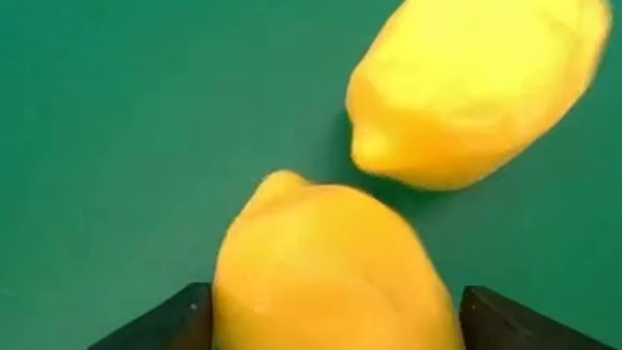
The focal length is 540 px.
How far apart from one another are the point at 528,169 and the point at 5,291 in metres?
0.137

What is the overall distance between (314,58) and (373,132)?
4.3 cm

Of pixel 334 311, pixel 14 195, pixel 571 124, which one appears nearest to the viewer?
pixel 334 311

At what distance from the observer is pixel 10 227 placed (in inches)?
5.01

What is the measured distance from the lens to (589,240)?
0.143 metres

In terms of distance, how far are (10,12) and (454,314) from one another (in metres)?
0.134

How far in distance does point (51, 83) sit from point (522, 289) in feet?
0.436

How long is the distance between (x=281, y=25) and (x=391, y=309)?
8.7cm

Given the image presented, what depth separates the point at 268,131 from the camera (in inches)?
5.55

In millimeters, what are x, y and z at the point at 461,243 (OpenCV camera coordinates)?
(38, 18, 139)

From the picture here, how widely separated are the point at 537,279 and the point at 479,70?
0.213 feet

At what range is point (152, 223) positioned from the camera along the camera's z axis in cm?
13.2

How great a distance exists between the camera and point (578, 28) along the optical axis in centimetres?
10.5

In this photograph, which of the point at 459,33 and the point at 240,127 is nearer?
the point at 459,33

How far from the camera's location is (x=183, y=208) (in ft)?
0.438

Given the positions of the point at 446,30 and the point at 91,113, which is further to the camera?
the point at 91,113

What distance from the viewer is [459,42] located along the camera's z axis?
10.4cm

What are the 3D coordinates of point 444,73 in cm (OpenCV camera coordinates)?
(2.5, -1.9, 10.3)

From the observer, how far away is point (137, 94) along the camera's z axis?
0.139m

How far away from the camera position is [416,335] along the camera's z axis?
0.309 feet

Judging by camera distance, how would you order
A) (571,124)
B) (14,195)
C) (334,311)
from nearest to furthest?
(334,311), (14,195), (571,124)

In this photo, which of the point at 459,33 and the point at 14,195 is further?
the point at 14,195

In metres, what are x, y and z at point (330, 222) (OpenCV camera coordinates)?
(0.003, 0.009, 0.099)
